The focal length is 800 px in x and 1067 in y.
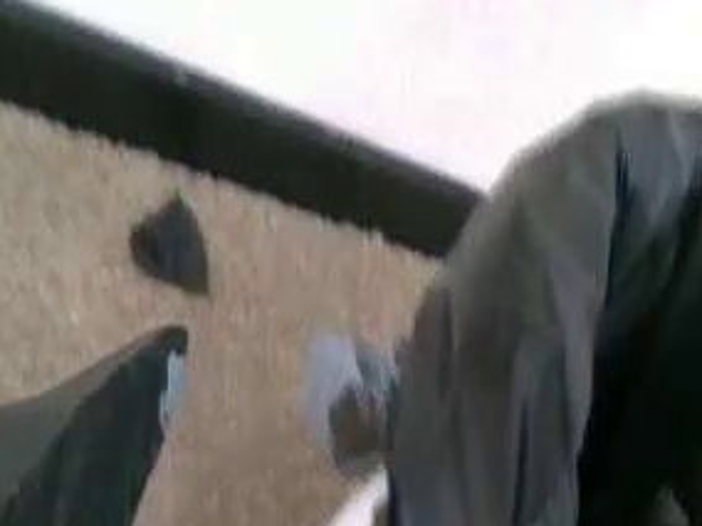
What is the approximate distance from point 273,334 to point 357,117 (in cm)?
10.5

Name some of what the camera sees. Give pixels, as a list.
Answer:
- bunched bag [631,497]

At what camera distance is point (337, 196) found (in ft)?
1.632

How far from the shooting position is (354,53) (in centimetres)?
43.9

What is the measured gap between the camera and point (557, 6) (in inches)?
17.00

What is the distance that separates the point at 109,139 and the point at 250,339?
0.109 metres

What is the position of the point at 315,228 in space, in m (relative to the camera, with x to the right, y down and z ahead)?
(-0.020, -0.015, 0.502)

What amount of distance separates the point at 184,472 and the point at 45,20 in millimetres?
177

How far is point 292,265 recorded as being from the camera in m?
0.484

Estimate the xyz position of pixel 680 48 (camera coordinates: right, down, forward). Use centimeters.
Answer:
(19.3, -9.4, 45.5)

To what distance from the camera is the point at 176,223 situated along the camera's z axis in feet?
1.485

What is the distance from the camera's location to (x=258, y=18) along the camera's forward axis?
0.417 metres

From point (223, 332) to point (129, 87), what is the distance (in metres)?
0.107

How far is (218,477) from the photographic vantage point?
0.412 meters

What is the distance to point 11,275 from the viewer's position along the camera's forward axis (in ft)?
1.280
